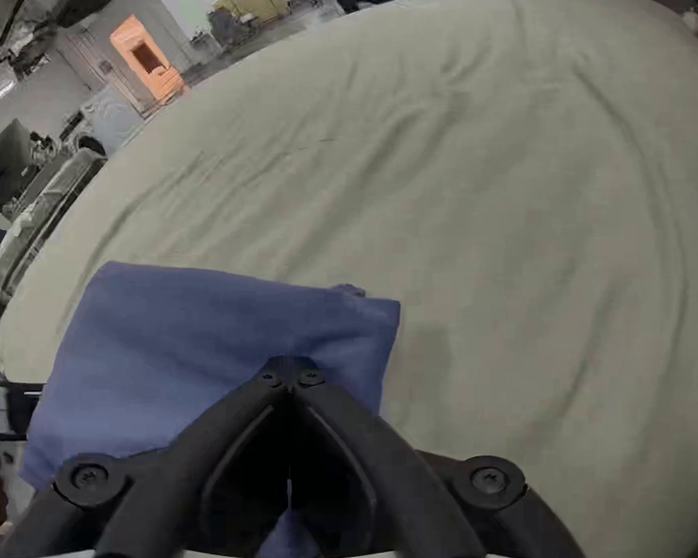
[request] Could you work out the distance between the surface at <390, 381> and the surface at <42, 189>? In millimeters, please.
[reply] ~3621 millimeters
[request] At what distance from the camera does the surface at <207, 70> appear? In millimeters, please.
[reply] ~4365 millimeters
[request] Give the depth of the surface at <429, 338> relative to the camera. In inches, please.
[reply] ~5.3 inches
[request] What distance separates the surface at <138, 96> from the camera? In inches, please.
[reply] ~195.2 inches
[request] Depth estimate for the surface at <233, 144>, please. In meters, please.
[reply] ~0.328 meters
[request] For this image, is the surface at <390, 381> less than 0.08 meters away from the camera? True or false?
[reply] False
